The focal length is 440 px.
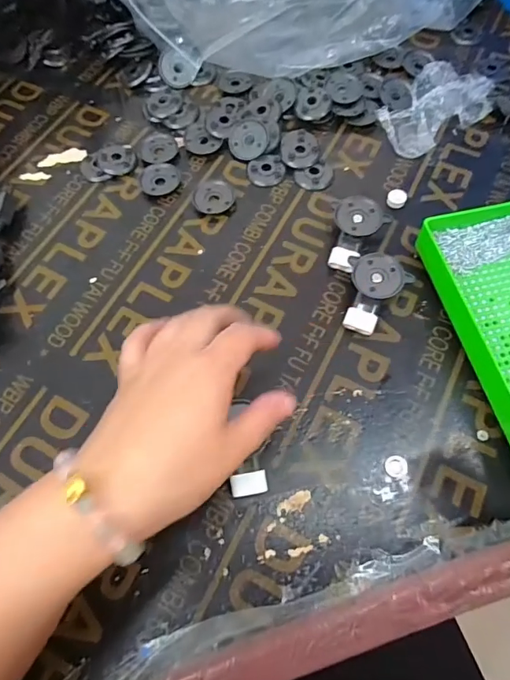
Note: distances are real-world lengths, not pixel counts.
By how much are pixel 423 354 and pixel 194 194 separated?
26.9cm

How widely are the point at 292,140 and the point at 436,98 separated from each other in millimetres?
165

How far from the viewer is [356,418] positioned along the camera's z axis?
352 millimetres

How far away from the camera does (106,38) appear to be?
53.0cm

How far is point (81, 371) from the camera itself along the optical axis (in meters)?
0.37

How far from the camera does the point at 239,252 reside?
422 millimetres

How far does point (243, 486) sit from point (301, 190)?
0.975ft

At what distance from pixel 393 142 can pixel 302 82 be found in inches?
4.95

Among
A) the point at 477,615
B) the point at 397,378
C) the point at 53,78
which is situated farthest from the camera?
the point at 477,615

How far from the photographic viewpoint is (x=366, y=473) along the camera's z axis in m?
0.33

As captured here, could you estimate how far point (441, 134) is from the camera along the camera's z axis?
476mm

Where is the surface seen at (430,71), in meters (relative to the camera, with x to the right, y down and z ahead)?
(0.199, -0.306, 0.502)

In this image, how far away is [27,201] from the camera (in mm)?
456

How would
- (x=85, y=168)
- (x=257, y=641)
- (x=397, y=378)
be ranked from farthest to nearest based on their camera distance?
1. (x=85, y=168)
2. (x=397, y=378)
3. (x=257, y=641)

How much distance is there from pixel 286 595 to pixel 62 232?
378mm

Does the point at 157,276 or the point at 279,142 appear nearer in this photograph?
the point at 157,276

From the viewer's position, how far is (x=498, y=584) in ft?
0.96

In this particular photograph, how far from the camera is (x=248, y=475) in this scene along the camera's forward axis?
1.062 feet

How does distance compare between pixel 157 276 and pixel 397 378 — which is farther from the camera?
pixel 157 276

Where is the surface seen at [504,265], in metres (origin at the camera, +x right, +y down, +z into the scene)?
(0.222, -0.066, 0.393)

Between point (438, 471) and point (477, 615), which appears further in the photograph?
point (477, 615)

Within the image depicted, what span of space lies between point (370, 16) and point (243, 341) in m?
0.47

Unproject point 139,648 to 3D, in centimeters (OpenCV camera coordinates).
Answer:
(-7.6, 20.4, 29.0)
